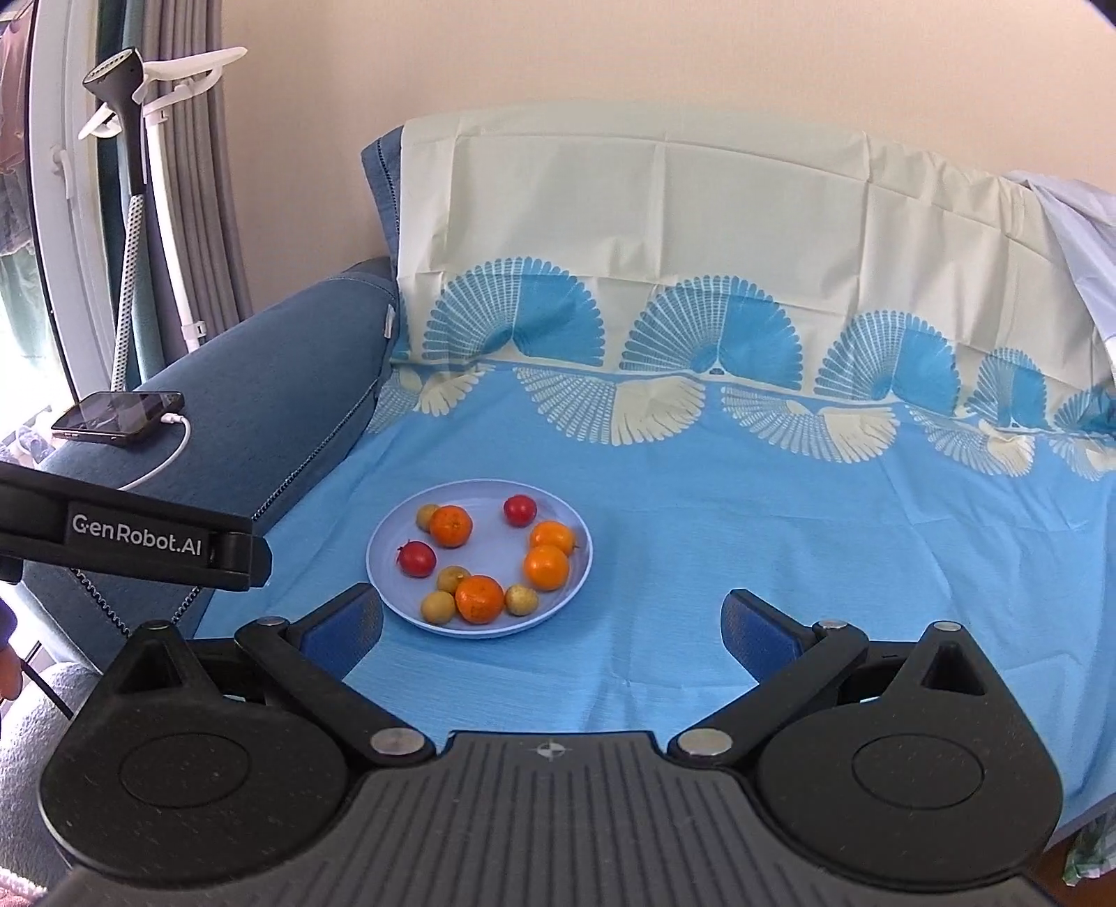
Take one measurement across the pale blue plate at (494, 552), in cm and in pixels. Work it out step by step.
Physical size ≈ 18.8 cm
Edges: (366, 558), (591, 558)
Apparent size = 591 − 366 = 225 px
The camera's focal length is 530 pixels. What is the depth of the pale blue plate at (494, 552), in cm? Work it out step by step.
Distance from the camera = focal length × physical size ÷ apparent size = 530 × 18.8 ÷ 225 = 44.3 cm
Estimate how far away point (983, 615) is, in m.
0.35
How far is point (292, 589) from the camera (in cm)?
40.1
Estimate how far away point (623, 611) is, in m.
0.40
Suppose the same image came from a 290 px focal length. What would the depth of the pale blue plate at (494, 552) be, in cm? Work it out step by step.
Distance from the camera = focal length × physical size ÷ apparent size = 290 × 18.8 ÷ 225 = 24.2 cm
